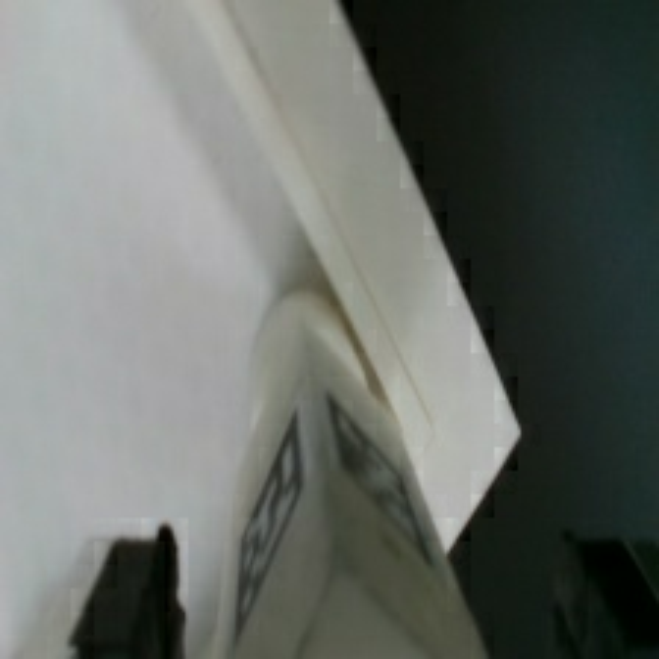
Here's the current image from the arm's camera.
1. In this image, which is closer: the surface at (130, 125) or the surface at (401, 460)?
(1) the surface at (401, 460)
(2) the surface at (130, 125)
(1) the surface at (401, 460)
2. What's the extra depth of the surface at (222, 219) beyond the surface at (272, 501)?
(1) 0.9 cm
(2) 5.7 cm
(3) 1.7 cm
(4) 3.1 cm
(2) 5.7 cm
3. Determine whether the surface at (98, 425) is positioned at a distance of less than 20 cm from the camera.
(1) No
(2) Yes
(2) Yes
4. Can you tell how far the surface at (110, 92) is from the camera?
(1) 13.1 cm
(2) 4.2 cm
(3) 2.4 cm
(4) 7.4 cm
(1) 13.1 cm
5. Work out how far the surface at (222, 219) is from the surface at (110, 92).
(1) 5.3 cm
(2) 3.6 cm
(2) 3.6 cm
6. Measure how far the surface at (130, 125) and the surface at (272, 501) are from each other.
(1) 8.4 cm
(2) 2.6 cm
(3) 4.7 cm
(1) 8.4 cm
